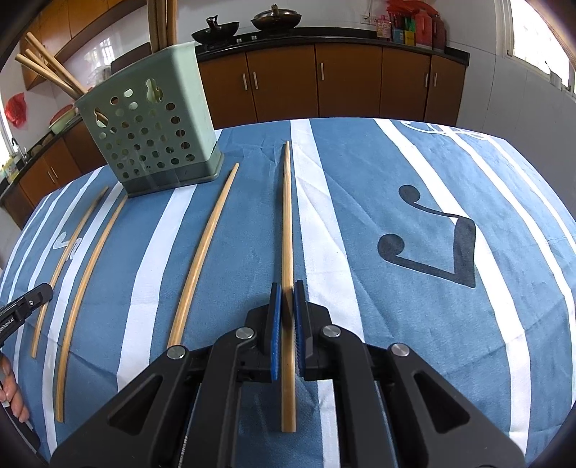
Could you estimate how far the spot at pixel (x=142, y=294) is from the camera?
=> 0.138 m
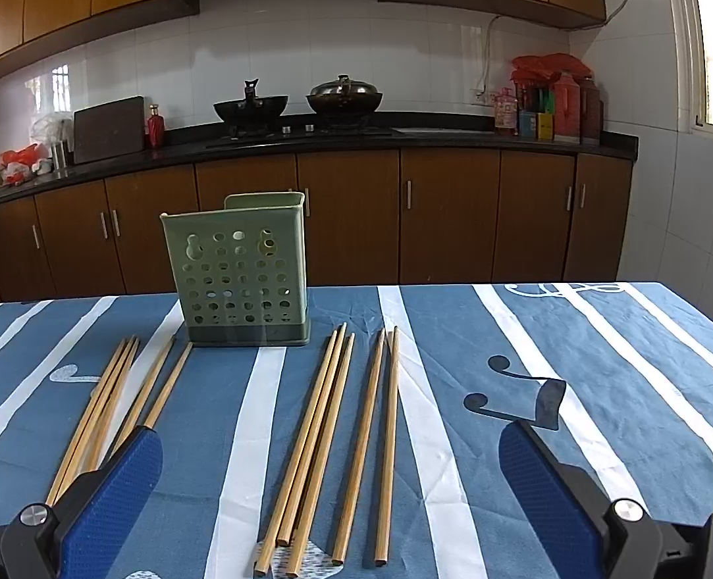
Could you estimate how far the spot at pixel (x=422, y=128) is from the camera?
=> 1.970 m
